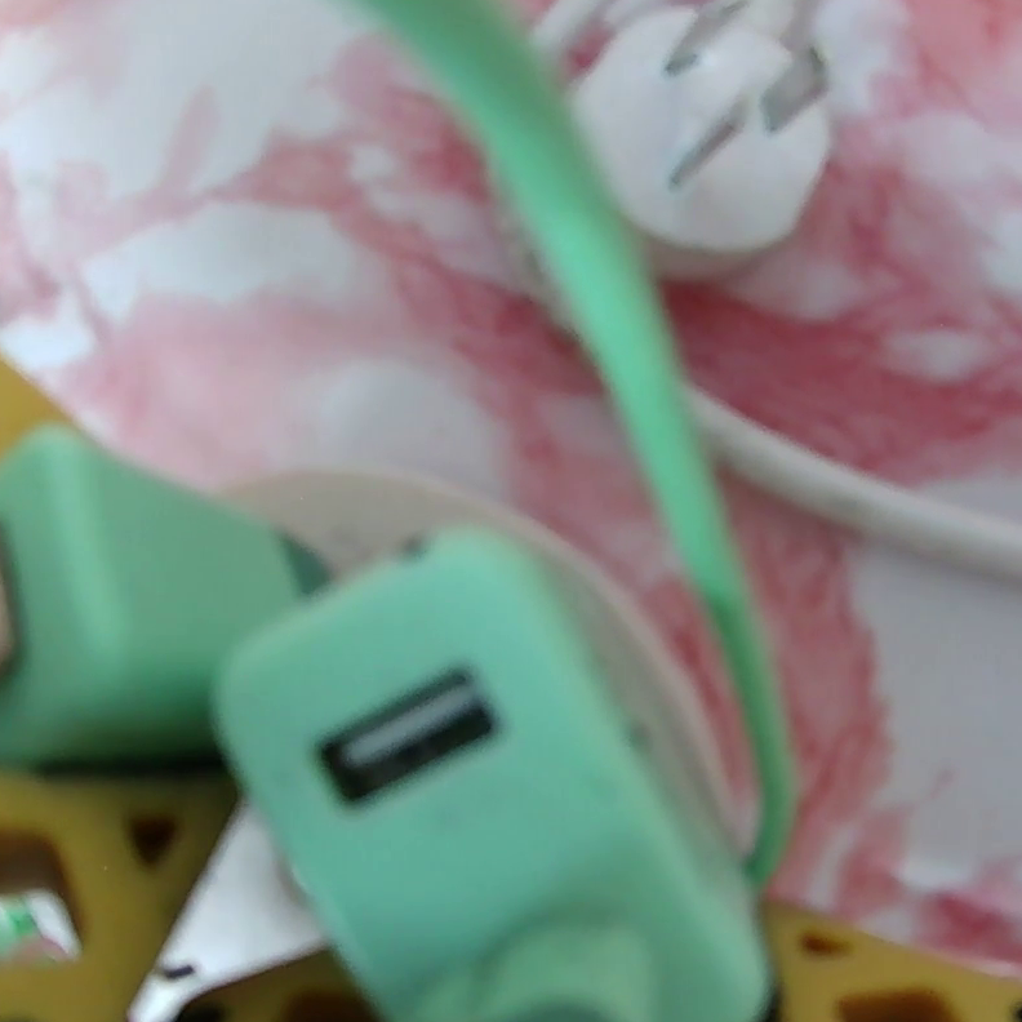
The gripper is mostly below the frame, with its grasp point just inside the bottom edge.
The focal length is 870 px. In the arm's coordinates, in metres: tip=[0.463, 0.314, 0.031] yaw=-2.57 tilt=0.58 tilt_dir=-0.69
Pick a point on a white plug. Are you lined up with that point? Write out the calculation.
White plug: at (703, 118)
Going straight down, the gripper lands at: (678, 869)
Offset right in the picture ≈ 0.008 m
Offset up in the picture ≈ 0.102 m
Picture right, in the arm's axes = (cos(yaw), sin(yaw)) = (cos(-2.57), sin(-2.57)) = (-0.841, -0.541)
Picture up, in the arm's axes = (-sin(yaw), cos(yaw)) = (0.541, -0.841)
Move = offset right · picture right + offset up · picture up = 0.008 · (-0.841, -0.541) + 0.102 · (0.541, -0.841) = (0.048, -0.090) m
Goal = tip + move = (0.463, 0.314) + (0.048, -0.090) = (0.511, 0.224) m
Length of the move = √(0.048² + (-0.090)²) = 0.102 m
Lined up (within 0.02 m)? 0.102 ≥ 0.02, so no
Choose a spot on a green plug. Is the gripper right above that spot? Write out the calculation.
Green plug: at (136, 577)
Going straight down, the gripper lands at: (678, 869)
Offset right in the picture ≈ -0.030 m
Offset up in the picture ≈ 0.043 m
Picture right, in the arm's axes = (cos(yaw), sin(yaw)) = (cos(-2.57), sin(-2.57)) = (-0.841, -0.541)
Picture up, in the arm's axes = (-sin(yaw), cos(yaw)) = (0.541, -0.841)
Move = offset right · picture right + offset up · picture up = -0.030 · (-0.841, -0.541) + 0.043 · (0.541, -0.841) = (0.048, -0.020) m
Goal = tip + move = (0.463, 0.314) + (0.048, -0.020) = (0.511, 0.294) m
Length of the move = √(0.048² + (-0.020)²) = 0.052 m
Lined up (within 0.02 m)? 0.052 ≥ 0.02, so no
